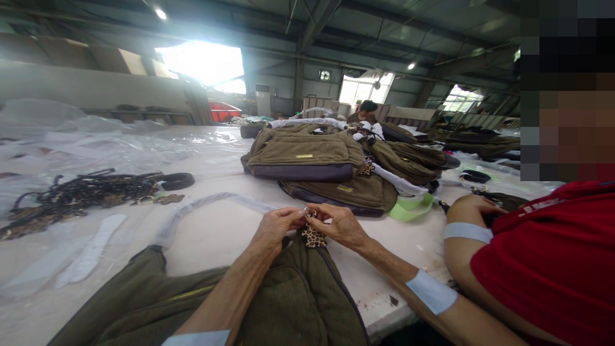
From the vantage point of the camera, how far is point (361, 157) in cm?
39.4

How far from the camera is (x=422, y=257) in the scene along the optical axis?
12.22 inches

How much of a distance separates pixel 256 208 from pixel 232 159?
44.3 cm

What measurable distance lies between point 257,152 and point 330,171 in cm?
23.7

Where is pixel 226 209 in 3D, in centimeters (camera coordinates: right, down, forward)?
(-21.2, 12.7, 38.6)

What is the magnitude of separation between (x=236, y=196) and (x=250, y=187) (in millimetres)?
91

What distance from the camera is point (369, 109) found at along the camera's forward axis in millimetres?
1902

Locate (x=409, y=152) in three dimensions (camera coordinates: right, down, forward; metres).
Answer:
(0.327, -0.083, 0.484)

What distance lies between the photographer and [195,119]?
6.713 feet

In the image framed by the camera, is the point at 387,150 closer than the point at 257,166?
No

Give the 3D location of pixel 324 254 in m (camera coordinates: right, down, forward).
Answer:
(0.028, 0.188, 0.257)

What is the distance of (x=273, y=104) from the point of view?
6.368 meters

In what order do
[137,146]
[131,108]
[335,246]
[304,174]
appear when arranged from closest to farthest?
[335,246] < [304,174] < [137,146] < [131,108]

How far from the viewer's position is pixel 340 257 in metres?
0.296

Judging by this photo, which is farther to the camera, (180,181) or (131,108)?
(131,108)

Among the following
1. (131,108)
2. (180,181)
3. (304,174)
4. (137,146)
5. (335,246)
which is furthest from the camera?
(131,108)

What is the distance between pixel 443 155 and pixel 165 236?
0.736m

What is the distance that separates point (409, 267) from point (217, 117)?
574.5 centimetres

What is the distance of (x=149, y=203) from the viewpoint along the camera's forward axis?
0.406 meters

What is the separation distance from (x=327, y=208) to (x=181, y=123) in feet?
8.077

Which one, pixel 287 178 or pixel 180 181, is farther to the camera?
pixel 180 181

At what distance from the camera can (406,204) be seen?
0.448m

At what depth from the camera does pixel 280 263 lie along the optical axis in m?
0.250
